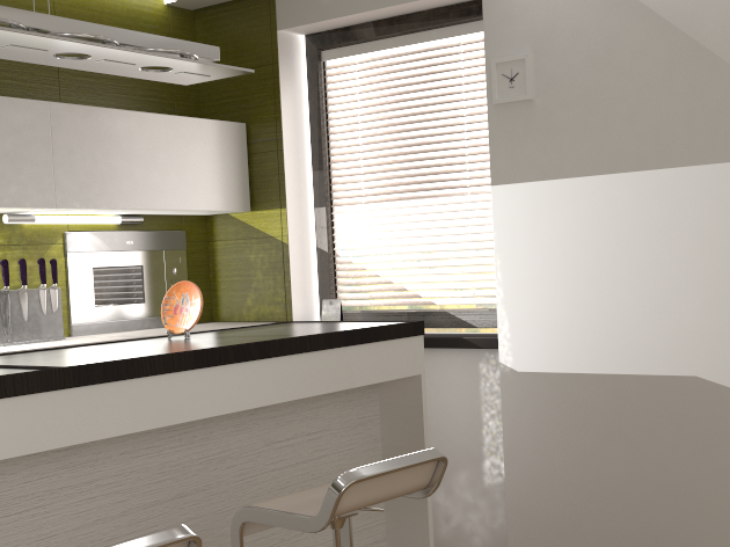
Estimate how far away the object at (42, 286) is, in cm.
429.7
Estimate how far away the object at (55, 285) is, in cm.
433.9
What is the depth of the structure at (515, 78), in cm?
408.9
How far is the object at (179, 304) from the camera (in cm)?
345.6
